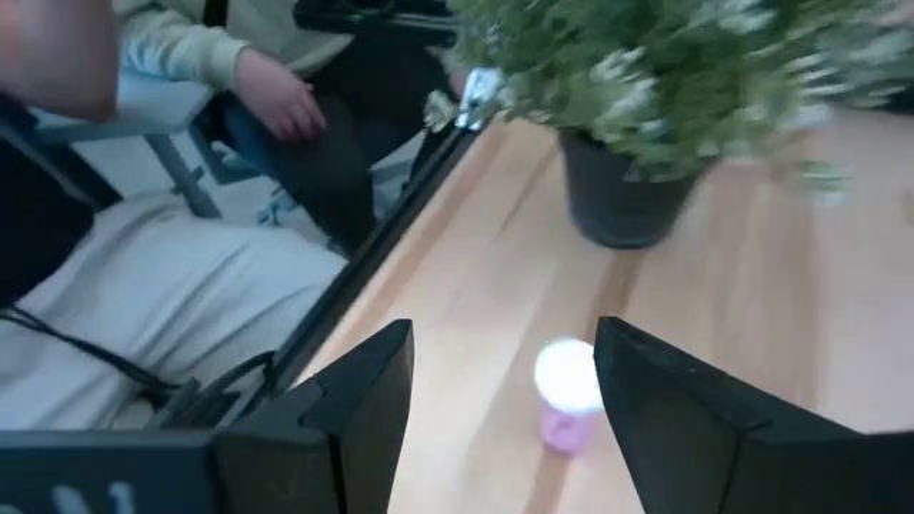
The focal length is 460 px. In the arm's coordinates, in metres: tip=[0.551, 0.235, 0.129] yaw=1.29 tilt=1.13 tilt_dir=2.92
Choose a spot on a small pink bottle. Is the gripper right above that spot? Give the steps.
Small pink bottle: pixel (566, 394)
Where the gripper would land: (524, 497)
Error right in the picture ≈ 0.017 m
Error up in the picture ≈ 0.014 m
Picture right, in the arm's axes = (cos(yaw), sin(yaw)) = (cos(1.29), sin(1.29)) = (0.277, 0.961)
Picture up, in the arm's axes = (-sin(yaw), cos(yaw)) = (-0.961, 0.277)
Move = error right × picture right + error up × picture up = 0.017 × (0.277, 0.961) + 0.014 × (-0.961, 0.277) = (-0.009, 0.020) m
Goal = tip + move = (0.551, 0.235) + (-0.009, 0.020) = (0.542, 0.255) m
Distance to move = √((-0.009)² + 0.020²) = 0.022 m
Lined up (within 0.02 m)? 0.022 ≥ 0.02, so no
